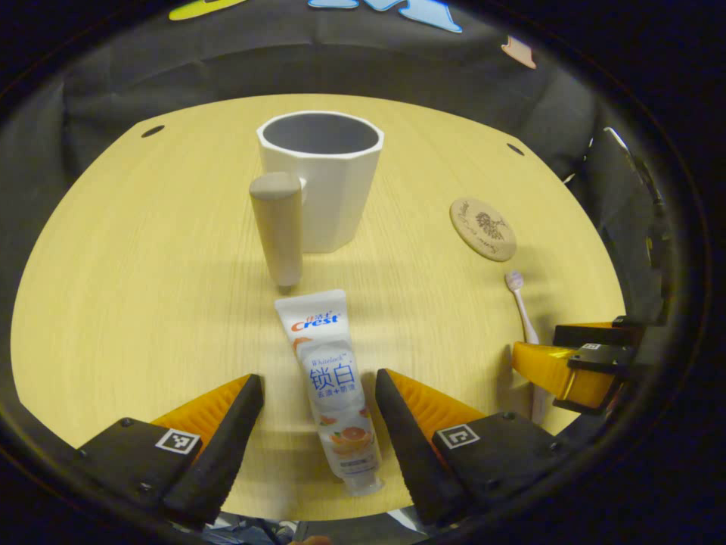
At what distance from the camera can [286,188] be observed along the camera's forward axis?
0.090m

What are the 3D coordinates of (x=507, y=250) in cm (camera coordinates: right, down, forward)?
(17.2, -2.9, 24.5)

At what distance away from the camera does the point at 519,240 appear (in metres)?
0.267

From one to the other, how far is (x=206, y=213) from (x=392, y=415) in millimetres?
251

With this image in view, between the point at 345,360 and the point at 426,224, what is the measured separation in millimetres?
175

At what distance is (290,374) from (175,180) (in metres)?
0.291

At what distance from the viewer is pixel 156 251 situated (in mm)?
164

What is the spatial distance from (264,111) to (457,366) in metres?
0.544

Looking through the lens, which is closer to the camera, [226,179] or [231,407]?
[231,407]

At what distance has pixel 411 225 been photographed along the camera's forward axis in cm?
23.7

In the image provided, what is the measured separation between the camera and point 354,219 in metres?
0.182

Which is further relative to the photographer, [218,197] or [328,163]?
[218,197]

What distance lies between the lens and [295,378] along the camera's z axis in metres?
0.146

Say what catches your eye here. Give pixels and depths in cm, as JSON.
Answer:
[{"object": "counter", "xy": [134, 303], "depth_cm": 13.5}]

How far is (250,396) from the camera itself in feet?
0.350

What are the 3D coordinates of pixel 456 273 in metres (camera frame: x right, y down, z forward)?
(0.090, 0.001, 0.218)

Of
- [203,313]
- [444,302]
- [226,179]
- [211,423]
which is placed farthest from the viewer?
[226,179]

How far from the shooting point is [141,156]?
231 millimetres
